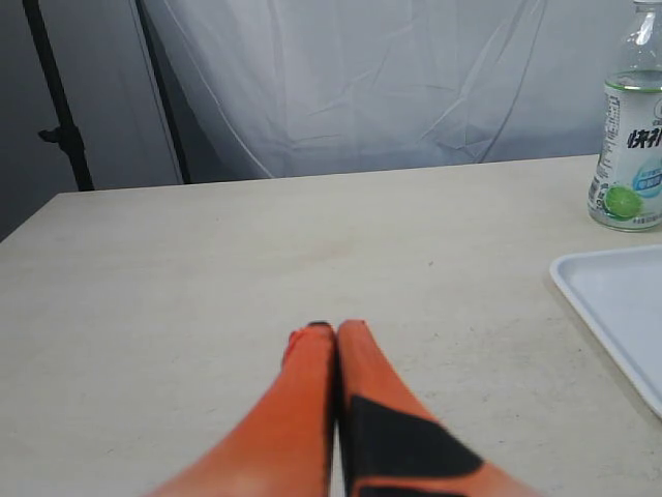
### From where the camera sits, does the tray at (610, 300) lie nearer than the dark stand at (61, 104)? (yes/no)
yes

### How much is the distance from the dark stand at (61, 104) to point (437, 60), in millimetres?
It's about 551 mm.

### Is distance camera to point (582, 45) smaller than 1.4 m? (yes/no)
yes

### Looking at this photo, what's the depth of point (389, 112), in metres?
It's roughly 0.77 m from the lens.

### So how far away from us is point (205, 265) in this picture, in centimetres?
Roughly 54 cm.

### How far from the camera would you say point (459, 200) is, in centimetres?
63 cm from the camera.

